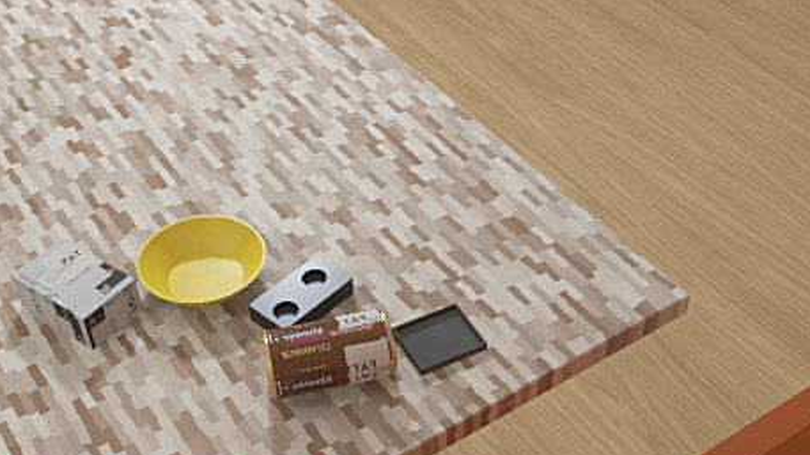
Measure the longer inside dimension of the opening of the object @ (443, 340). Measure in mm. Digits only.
71
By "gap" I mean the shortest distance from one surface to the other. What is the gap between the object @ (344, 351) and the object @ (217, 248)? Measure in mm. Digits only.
73
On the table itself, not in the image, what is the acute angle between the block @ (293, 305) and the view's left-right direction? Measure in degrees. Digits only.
48
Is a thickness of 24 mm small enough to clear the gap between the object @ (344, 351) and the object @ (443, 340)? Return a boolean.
False
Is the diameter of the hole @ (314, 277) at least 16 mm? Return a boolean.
True
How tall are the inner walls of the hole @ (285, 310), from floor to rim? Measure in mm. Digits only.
9
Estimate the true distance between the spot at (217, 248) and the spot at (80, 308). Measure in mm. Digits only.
174
